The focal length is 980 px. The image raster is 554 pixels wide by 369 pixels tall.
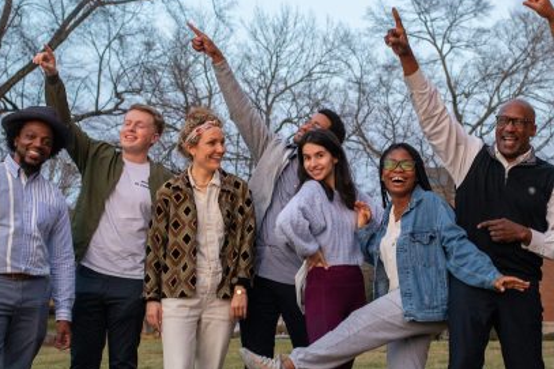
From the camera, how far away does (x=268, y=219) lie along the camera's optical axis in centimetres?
606

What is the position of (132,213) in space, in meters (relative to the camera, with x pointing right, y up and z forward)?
(-0.89, -0.18, 6.14)

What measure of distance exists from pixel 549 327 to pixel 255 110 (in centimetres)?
4578

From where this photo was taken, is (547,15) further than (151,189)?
No

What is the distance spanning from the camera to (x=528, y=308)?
5.03 metres

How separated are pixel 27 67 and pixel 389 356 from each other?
24.1 meters

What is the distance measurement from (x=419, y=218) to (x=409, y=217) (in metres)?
0.07

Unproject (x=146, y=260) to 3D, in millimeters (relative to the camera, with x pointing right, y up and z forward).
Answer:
(-745, -438, 5675)

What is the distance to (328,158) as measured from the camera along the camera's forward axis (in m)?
5.79

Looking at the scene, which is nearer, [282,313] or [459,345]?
[459,345]

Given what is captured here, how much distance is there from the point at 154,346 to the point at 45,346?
5.48m

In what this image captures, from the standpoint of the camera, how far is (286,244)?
19.3 ft

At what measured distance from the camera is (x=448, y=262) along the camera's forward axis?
5152 mm

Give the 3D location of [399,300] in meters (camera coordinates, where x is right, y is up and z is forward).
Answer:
(0.67, -0.63, 5.29)

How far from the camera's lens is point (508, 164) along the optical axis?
207 inches

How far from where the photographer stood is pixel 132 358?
616cm

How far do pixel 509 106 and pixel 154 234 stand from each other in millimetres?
2131

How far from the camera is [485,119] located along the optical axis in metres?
37.2

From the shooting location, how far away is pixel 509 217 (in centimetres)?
514

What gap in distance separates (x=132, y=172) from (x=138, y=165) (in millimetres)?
75

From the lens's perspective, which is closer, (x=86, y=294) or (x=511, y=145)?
(x=511, y=145)
